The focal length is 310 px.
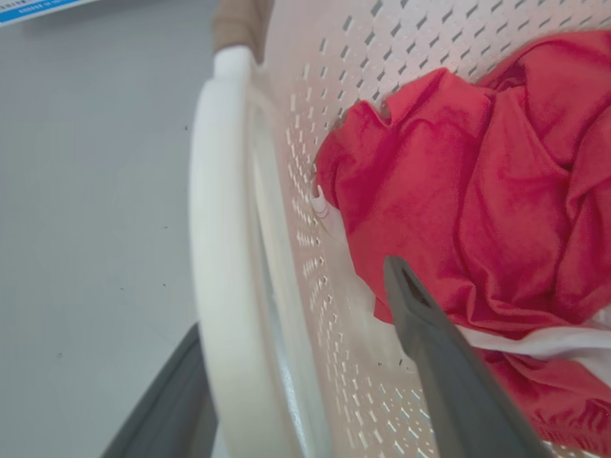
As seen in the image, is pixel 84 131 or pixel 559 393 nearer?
pixel 559 393

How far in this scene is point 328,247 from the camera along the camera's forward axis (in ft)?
0.575

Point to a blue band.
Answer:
(16, 8)

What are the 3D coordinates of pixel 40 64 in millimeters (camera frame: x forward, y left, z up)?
(216, 184, 115)

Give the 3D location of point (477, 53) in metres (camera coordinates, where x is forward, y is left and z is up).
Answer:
(0.156, -0.092, 0.095)

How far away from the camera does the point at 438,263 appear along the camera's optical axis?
0.163m

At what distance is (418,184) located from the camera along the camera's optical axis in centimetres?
16.7

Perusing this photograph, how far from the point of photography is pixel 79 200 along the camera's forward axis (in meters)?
0.216

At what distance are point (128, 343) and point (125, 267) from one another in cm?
5.1

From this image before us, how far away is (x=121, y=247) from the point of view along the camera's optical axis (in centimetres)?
21.5

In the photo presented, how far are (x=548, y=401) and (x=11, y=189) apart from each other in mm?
338

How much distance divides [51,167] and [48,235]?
4.6 cm

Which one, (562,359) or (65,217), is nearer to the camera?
(562,359)

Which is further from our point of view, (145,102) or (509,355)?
(145,102)

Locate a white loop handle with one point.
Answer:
(220, 222)

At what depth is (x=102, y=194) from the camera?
8.47 inches

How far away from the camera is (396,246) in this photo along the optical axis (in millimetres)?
166

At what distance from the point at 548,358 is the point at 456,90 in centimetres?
13.9

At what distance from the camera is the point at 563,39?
142mm
